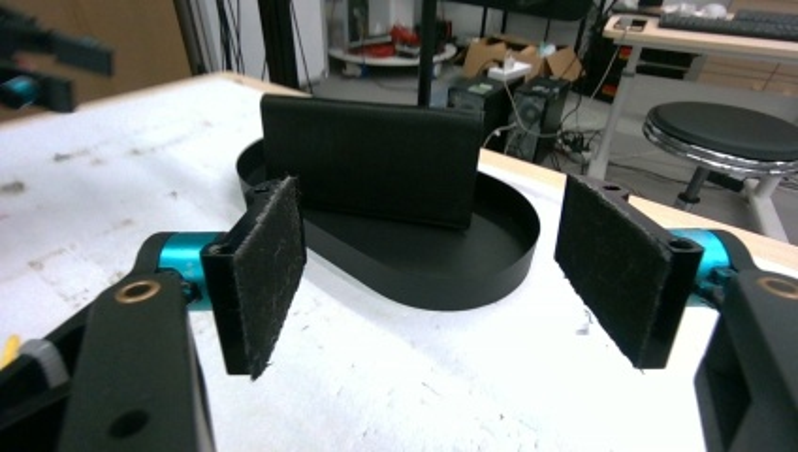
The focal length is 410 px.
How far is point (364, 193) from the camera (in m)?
0.356
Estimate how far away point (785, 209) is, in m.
1.598
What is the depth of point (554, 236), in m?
0.351
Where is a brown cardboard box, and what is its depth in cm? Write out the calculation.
Pixel: (561, 64)
Opposite edges: (467, 55), (577, 59)
Size in the image = sqrt((577 - 467)^2 + (59 - 55)^2) = 110 px
Physical size ≈ 66.1 cm
Depth = focal length * physical size / size in the image = 410 * 66.1 / 110 = 246.4 cm
